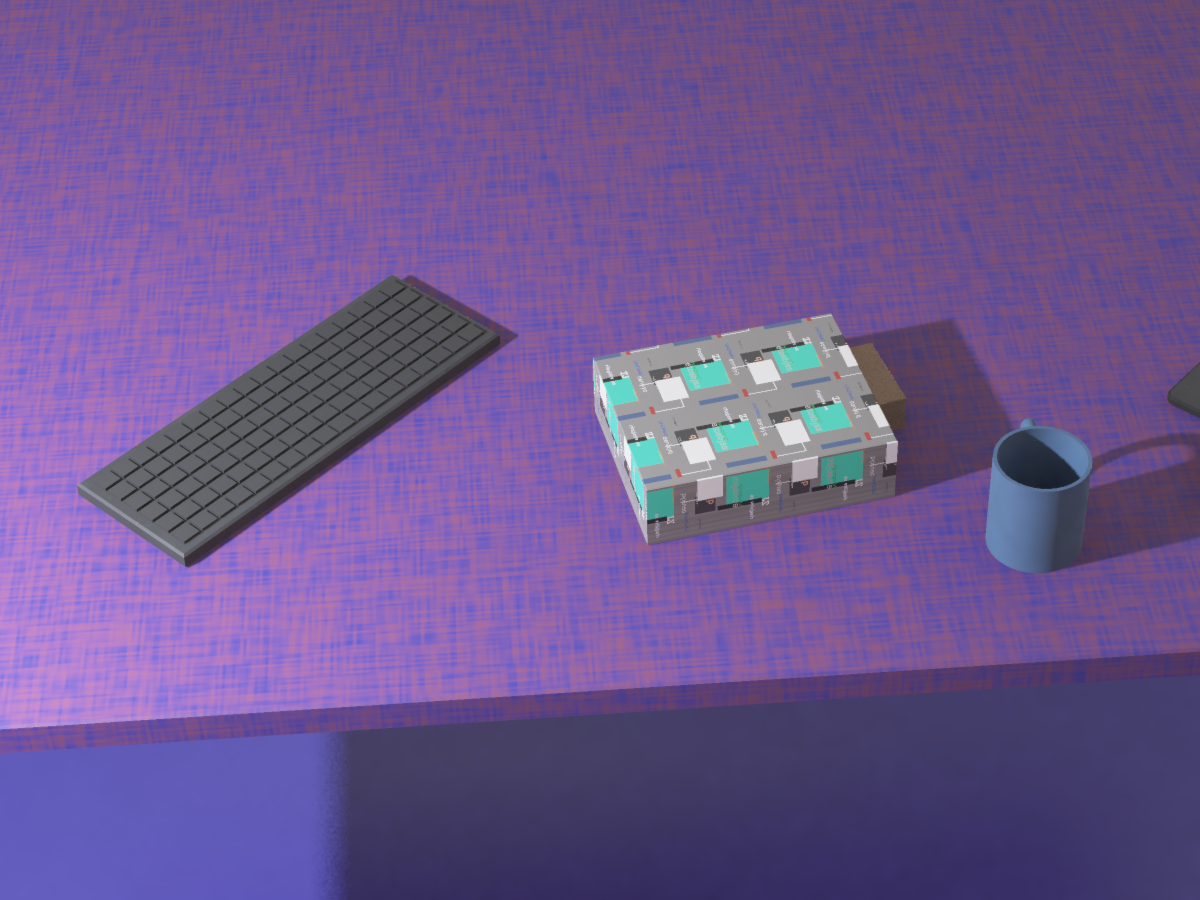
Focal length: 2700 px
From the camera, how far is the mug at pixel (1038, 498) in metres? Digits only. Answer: 2.03
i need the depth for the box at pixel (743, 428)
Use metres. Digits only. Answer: 2.13
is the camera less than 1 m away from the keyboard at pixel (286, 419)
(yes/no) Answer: No
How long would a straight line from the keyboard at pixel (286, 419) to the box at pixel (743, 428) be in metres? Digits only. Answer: 0.38
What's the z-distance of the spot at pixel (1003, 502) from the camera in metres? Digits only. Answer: 2.06
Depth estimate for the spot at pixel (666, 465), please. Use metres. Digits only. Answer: 2.10
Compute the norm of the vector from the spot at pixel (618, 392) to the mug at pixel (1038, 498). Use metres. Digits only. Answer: 0.35
